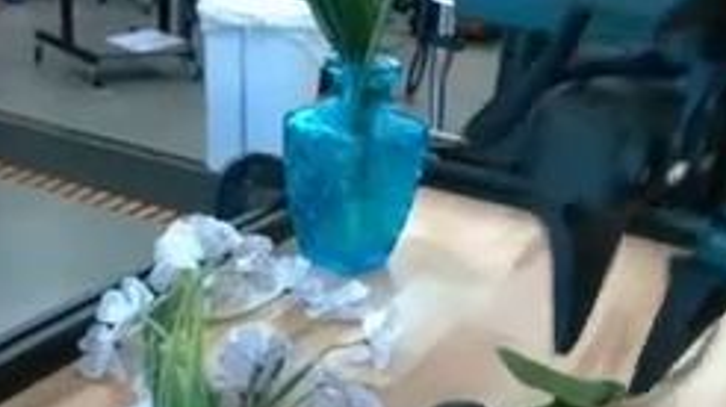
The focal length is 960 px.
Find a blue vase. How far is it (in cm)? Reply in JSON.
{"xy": [355, 137], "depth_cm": 56.2}
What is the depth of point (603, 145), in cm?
35.0
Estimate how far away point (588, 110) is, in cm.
35.8
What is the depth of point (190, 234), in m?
0.431
